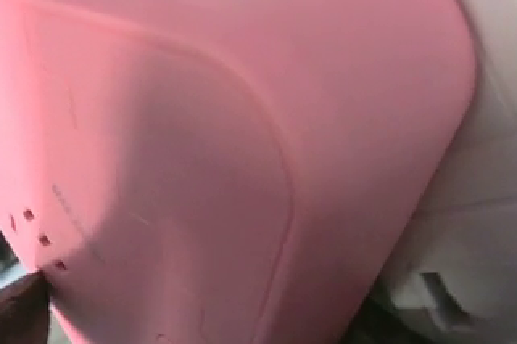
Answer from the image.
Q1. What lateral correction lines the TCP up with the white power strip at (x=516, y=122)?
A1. Right by 42 millimetres.

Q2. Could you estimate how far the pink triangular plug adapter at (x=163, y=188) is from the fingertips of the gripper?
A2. 67 millimetres.

